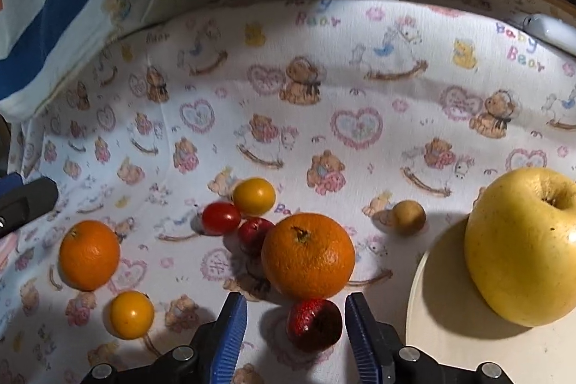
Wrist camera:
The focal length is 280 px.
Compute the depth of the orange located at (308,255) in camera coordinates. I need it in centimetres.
Around 13.6 centimetres.
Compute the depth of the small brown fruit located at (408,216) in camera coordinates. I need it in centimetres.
Around 17.2 centimetres.
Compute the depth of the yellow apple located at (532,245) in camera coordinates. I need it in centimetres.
Around 8.8 centimetres.
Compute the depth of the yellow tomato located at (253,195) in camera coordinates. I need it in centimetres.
Around 19.2 centimetres.
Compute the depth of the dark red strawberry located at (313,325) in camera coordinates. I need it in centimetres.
Around 12.4 centimetres.
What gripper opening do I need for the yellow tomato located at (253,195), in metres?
Around 0.029 metres.
